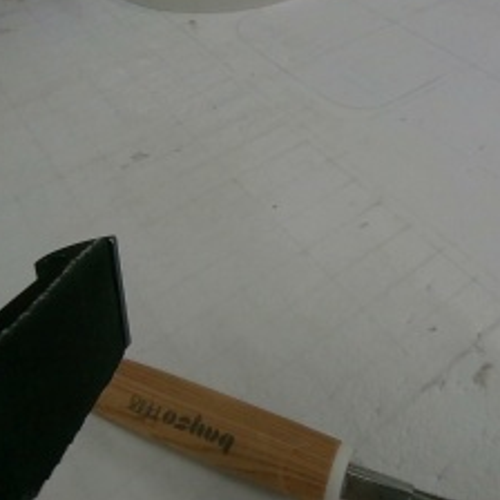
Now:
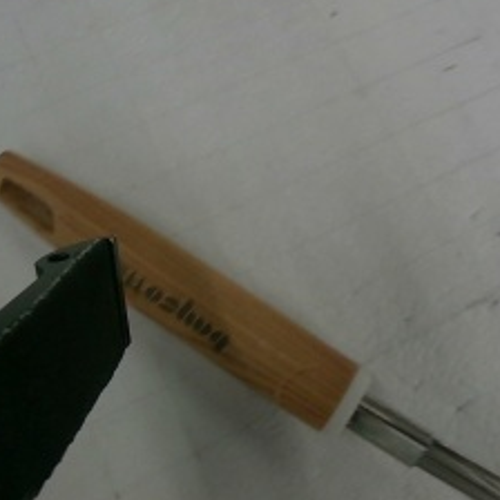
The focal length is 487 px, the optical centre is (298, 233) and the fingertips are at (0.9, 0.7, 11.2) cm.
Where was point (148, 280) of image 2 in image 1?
[164, 406]
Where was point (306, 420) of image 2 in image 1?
[308, 495]
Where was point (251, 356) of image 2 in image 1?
[253, 448]
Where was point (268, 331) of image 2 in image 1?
[264, 426]
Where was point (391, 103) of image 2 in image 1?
[328, 256]
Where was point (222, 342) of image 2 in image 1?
[228, 443]
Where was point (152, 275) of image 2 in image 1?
[167, 402]
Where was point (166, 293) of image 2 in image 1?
[179, 414]
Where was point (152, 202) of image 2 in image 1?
[158, 358]
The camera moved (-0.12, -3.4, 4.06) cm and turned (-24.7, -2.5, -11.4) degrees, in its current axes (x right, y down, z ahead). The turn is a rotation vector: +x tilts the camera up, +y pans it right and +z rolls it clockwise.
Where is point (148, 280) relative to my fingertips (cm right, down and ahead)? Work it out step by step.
In image 1: (164, 406)
Lens distortion: small
Without the rotation = (164, 406) rotated by (24.7, 2.5, 11.4) degrees = (183, 164)
Disparity in y = 164 - 280 = -116 px
Pixels from centre = 164 - 233 = -69 px
Depth = (focal length · move down - pixels from centre · move ahead) / disparity = (487 · (-3.4) - (-69) · 4.06) / (-116) = (-1655.8 - (-280.14)) / (-116) = -1375.66 / (-116) = 11.9 cm
Right of the camera = (x - centre x) · depth / focal length = (148 - 298) · 11.9 / 487 = -3.7 cm
Down from the camera = (y - centre y) · depth / focal length = (280 - 233) · 11.9 / 487 = 1.1 cm
From the fingertips = (right, down, depth) - fingertips = (-3.7, 1.1, 11.9) - (0.9, 0.7, 11.2) = (-4.6, 0.4, 0.7) cm
Between the fingers? maybe
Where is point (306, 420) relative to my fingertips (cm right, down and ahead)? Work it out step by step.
In image 1: (308, 495)
Lens distortion: small
Without the rotation = (308, 495) rotated by (24.7, 2.5, 11.4) degrees = (301, 264)
Disparity in y = 264 - 420 = -156 px
Pixels from centre = 264 - 233 = 31 px
Depth = (focal length · move down - pixels from centre · move ahead) / disparity = (487 · (-3.4) - 31 · 4.06) / (-156) = (-1655.8 - 125.86) / (-156) = -1781.66 / (-156) = 11.4 cm
Right of the camera = (x - centre x) · depth / focal length = (306 - 298) · 11.4 / 487 = 0.2 cm
Down from the camera = (y - centre y) · depth / focal length = (420 - 233) · 11.4 / 487 = 4.4 cm
From the fingertips = (right, down, depth) - fingertips = (0.2, 4.4, 11.4) - (0.9, 0.7, 11.2) = (-0.7, 3.7, 0.2) cm
Between the fingers? no
